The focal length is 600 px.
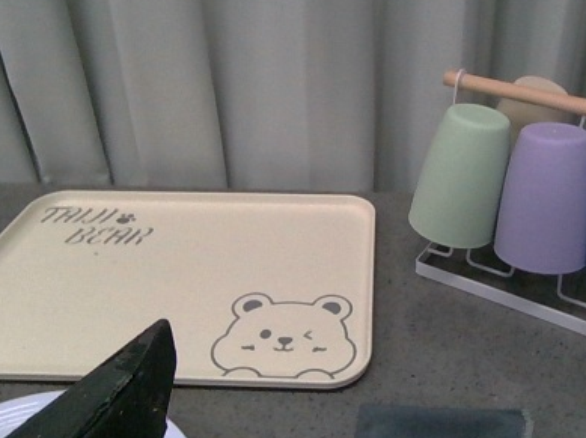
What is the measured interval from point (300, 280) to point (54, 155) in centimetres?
35.7

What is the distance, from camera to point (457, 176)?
1.582 feet

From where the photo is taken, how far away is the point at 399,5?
61.8 centimetres

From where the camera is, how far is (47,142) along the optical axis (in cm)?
72.5

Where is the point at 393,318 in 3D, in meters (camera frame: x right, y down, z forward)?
(0.089, 0.087, 0.523)

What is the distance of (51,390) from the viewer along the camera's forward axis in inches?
19.23

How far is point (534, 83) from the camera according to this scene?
0.548 metres

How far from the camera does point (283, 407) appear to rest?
451 millimetres

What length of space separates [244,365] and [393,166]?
1.085 ft

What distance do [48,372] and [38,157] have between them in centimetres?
34.1

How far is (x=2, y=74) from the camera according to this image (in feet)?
2.287

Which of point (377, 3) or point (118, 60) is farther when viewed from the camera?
point (118, 60)

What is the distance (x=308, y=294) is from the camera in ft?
1.824

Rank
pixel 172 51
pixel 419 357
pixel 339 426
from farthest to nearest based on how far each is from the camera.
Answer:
pixel 172 51 → pixel 419 357 → pixel 339 426

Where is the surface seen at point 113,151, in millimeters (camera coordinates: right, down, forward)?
(-212, -82, 744)

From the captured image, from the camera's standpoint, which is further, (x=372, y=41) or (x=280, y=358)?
(x=372, y=41)

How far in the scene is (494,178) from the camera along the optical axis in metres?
0.477

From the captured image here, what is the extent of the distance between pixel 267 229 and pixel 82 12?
30.3cm

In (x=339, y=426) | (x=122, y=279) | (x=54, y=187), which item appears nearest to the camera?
(x=339, y=426)

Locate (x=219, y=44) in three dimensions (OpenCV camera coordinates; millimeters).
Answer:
(-78, -189, 653)

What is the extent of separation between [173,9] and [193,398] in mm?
378

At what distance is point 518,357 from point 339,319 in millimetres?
153
